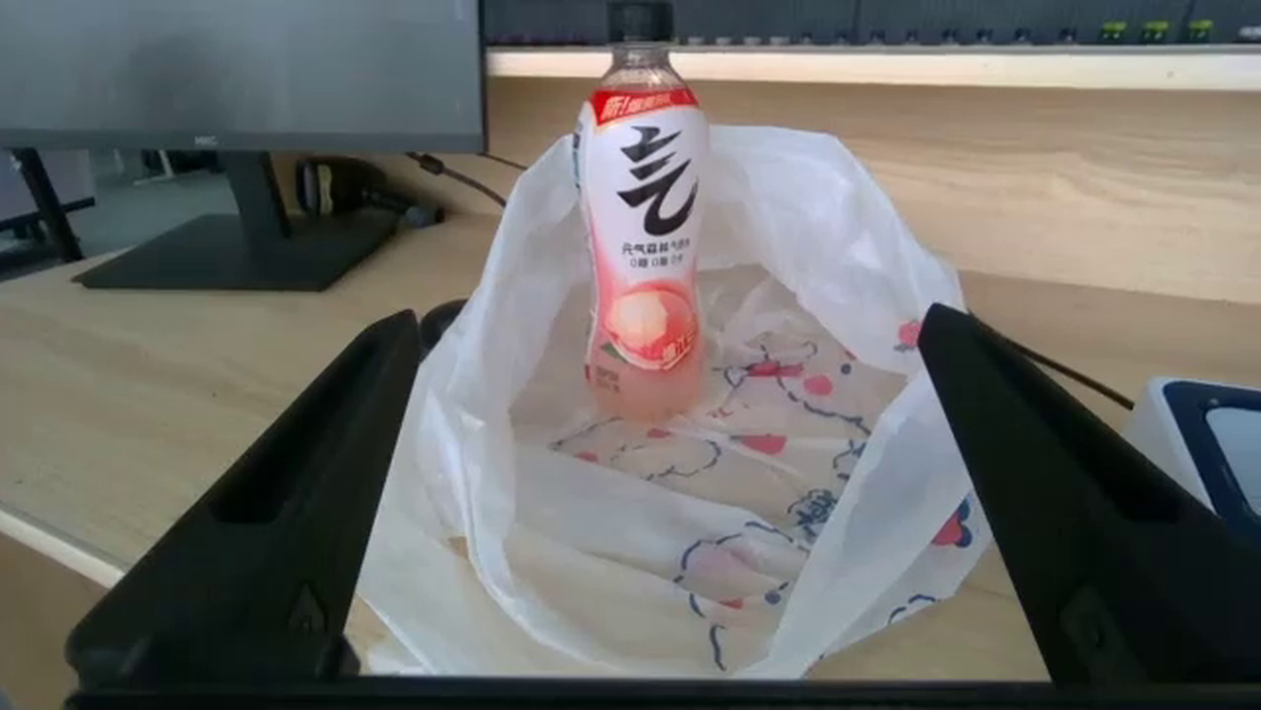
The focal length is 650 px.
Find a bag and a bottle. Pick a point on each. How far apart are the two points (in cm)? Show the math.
Bag: pixel (702, 545), depth: about 27.2 cm
Bottle: pixel (641, 137), depth: about 27.9 cm
Gap across the image: about 17.7 cm
Depth gap = 27.9 - 27.2 = 0.7 cm
Straight-line distance = sqrt(gap across the image^2 + depth gap^2) = sqrt(17.7^2 + 0.7^2) = 17.7 cm
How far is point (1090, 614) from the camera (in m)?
0.075
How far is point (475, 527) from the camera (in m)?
0.245
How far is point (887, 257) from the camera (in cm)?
35.6
